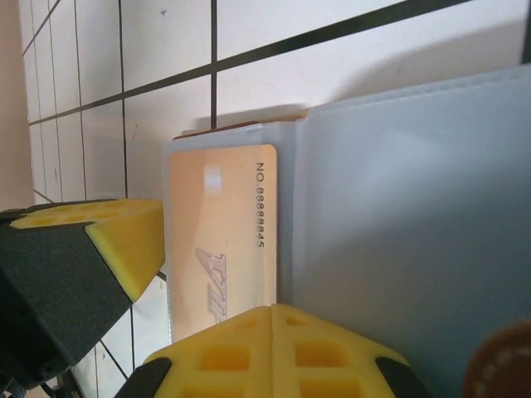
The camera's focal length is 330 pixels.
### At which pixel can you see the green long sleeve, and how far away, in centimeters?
No green long sleeve in view, so I can't say.

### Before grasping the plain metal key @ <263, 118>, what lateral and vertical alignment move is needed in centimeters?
I can't find the plain metal key in this picture.

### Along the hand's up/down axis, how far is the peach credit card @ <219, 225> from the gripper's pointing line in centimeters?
up 1.8 cm

